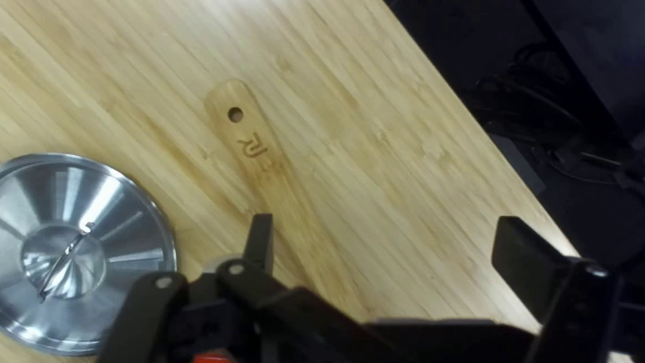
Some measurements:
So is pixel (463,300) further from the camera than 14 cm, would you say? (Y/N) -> Y
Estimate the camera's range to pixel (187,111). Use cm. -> 21.6 cm
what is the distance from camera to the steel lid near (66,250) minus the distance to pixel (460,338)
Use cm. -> 12.9 cm
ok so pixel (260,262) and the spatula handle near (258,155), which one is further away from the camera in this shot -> The spatula handle near (258,155)
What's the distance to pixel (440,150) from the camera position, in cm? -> 22.7 cm
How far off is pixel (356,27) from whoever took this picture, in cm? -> 21.0 cm
